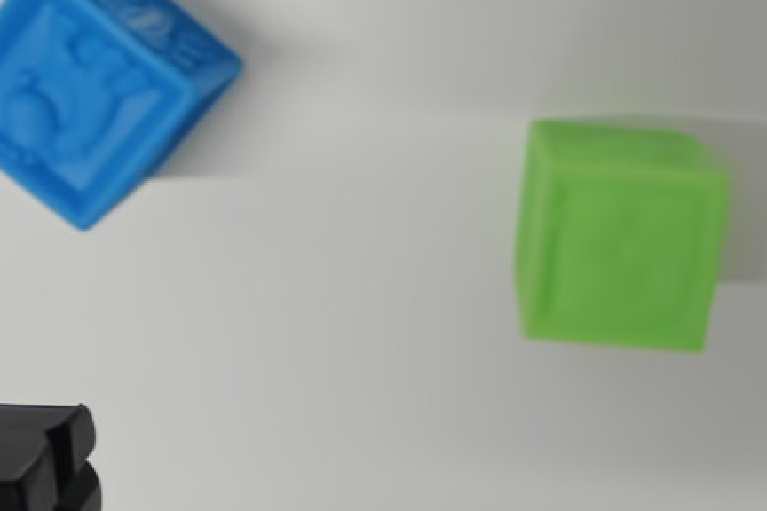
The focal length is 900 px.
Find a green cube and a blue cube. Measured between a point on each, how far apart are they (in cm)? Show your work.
Green cube: at (625, 204), depth ≈ 25.1 cm
Blue cube: at (89, 75), depth ≈ 24.6 cm
Offset in the image plane ≈ 15.1 cm
Depth offset = 25.1 − 24.6 = 0.5 cm
Straight-line distance = √(offset in the image plane² + depth offset²) = √(15.1² + 0.5²) = 15.1 cm
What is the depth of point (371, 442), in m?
0.331
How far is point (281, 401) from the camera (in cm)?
32.7
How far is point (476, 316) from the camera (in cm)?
31.7
